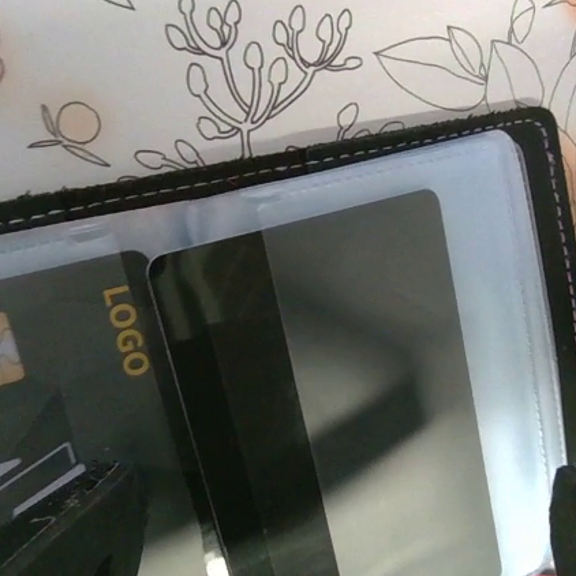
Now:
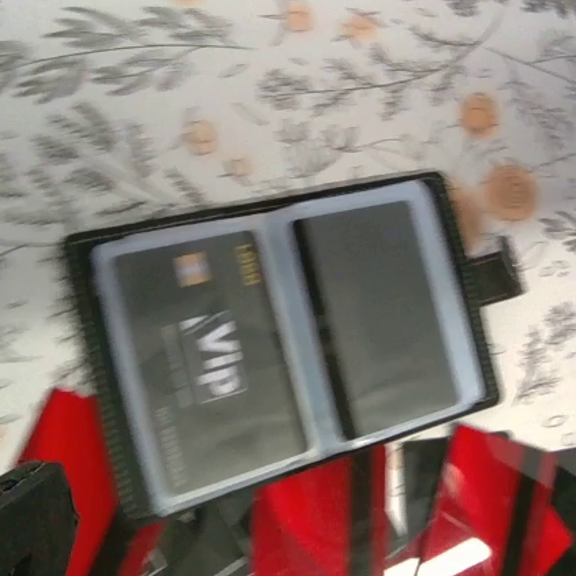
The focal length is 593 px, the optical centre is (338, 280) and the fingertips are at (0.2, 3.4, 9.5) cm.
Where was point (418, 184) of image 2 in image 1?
[495, 140]
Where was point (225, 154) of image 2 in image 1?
[39, 90]
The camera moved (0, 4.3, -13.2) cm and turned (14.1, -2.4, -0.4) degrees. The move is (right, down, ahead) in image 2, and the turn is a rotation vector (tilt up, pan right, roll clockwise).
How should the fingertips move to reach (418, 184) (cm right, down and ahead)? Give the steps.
Match in image 1: (495, 140)
Lens distortion: small
Corrected for the turn = (495, 140) rotated by (-14.1, 2.4, 0.4) degrees = (518, 289)
Shift in y = 289 - 184 = 105 px
Pixels from centre = 289 - 280 = 9 px
Depth = (focal length × move down - pixels from centre × move ahead) / shift = (593 × 4.3 - 9 × (-13.2)) / 105 = (2549.9 - (-118.8)) / 105 = 2668.7 / 105 = 25.4 cm
Right of the camera = (x - centre x) × depth / focal length = (418 - 338) × 25.4 / 593 = 3.4 cm
Down from the camera = (y - centre y) × depth / focal length = (184 - 280) × 25.4 / 593 = -4.1 cm
From the fingertips = (right, down, depth) - fingertips = (3.4, -4.1, 25.4) - (0.2, 3.4, 9.5) = (3.2, -7.5, 15.9) cm
Between the fingers? no
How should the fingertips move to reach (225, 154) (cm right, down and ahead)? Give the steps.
Match in image 1: (39, 90)
Lens distortion: small
Corrected for the turn = (39, 90) rotated by (-14.1, 2.4, 0.4) degrees = (83, 242)
Shift in x = 83 - 225 = -142 px
Pixels from centre = 83 - 338 = -255 px
Depth = (focal length × move right - pixels from centre × move ahead) / shift = (593 × 0 - (-255) × (-13.2)) / (-142) = (0 - 3366) / (-142) = -3366 / (-142) = 23.7 cm
Right of the camera = (x - centre x) × depth / focal length = (225 - 338) × 23.7 / 593 = -4.5 cm
Down from the camera = (y - centre y) × depth / focal length = (154 - 280) × 23.7 / 593 = -5.0 cm
From the fingertips = (right, down, depth) - fingertips = (-4.5, -5.0, 23.7) - (0.2, 3.4, 9.5) = (-4.7, -8.4, 14.2) cm
Between the fingers? no
